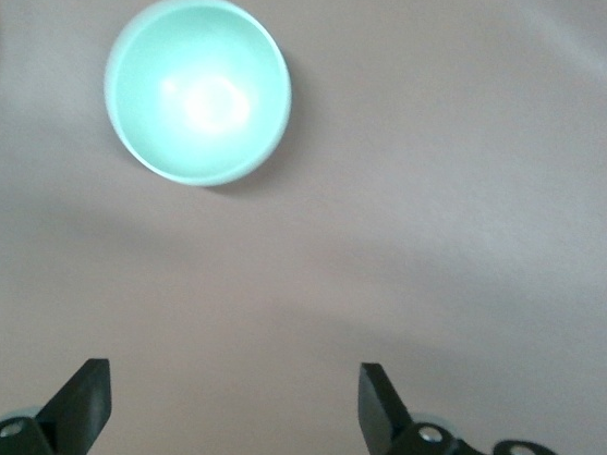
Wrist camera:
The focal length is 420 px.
<question>Would you mind estimating how wide the green bowl at column 198, row 96 is? Give it in cm. Number only.</question>
<answer>14.1</answer>
